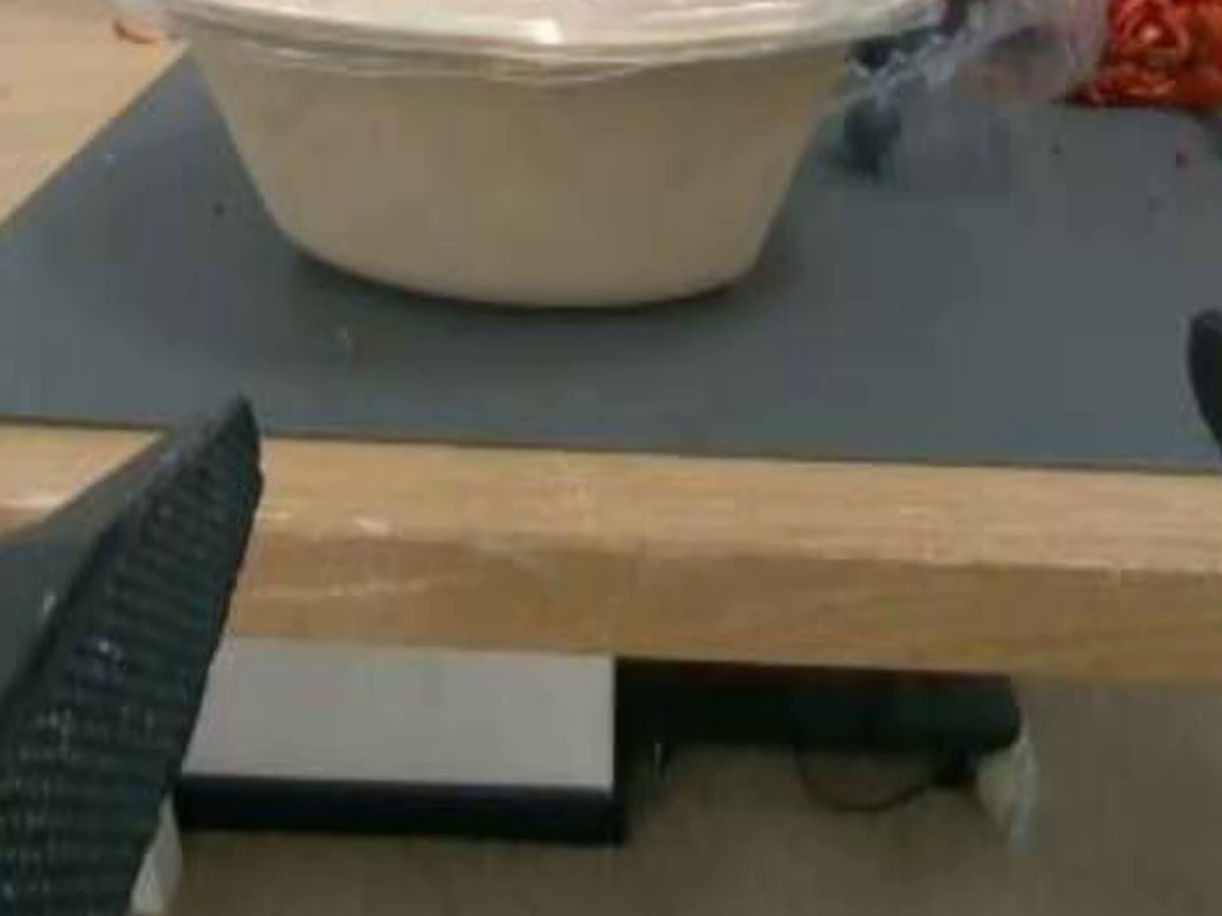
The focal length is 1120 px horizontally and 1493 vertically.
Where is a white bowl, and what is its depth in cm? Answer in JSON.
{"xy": [521, 72], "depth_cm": 22.5}
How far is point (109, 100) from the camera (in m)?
0.41
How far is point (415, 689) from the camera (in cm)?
110.9
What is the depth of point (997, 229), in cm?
33.3
